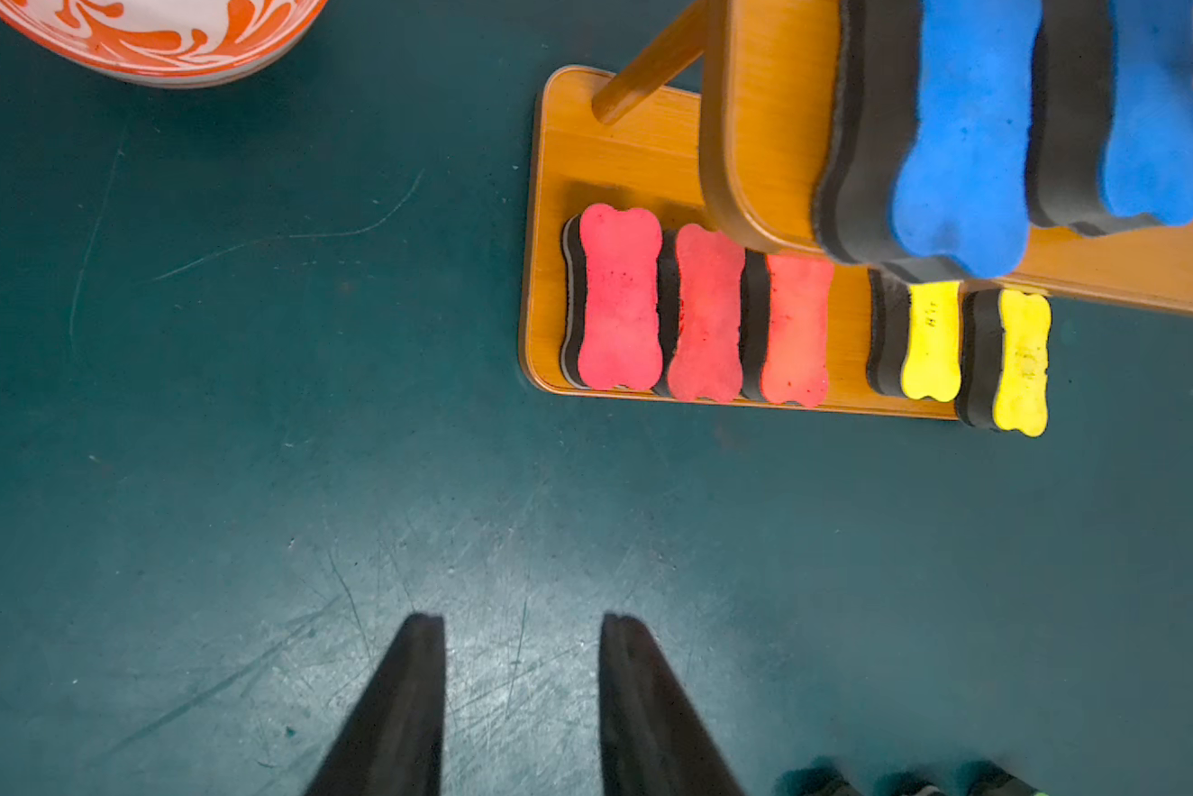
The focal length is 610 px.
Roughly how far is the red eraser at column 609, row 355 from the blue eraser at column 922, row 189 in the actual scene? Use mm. 136 mm or so.
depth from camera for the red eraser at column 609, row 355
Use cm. Estimated at 24.2 cm.
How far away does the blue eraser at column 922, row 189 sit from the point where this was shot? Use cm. Roughly 12.0 cm.
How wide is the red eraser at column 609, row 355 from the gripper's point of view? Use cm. I'd put it at 3.6 cm.
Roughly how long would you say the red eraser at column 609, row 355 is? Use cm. I'd say 6.9 cm.
